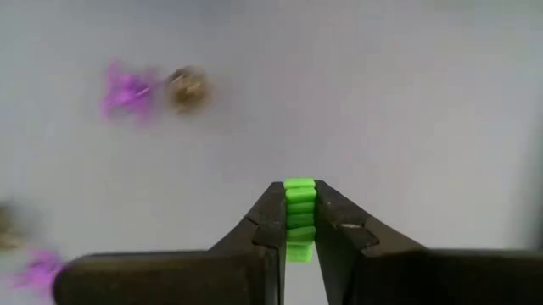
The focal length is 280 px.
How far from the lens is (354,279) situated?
0.063m

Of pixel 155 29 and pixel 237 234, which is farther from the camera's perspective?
pixel 155 29

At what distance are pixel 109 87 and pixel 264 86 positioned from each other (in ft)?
0.256

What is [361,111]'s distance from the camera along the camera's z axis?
0.524ft

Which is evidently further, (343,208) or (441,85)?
(441,85)

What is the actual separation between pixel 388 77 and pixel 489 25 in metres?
0.070

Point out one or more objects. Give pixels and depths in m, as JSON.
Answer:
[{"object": "small ribbed bright-green plastic trinket", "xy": [298, 219], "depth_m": 0.094}]

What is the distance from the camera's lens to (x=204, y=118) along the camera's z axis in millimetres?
147

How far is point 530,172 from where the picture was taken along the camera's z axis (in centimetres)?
18.3

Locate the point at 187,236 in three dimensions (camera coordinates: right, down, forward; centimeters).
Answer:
(-4.6, 4.8, 15.6)

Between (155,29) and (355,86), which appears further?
(355,86)

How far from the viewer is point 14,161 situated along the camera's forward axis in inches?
5.41

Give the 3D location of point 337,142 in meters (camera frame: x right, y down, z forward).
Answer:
(0.039, -0.006, 0.161)

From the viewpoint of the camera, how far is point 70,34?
0.131 metres

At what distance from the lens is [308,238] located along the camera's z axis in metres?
0.095

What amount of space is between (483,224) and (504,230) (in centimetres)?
1.8

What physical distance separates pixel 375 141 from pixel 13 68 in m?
0.191

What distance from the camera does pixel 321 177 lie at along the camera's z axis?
0.163 m
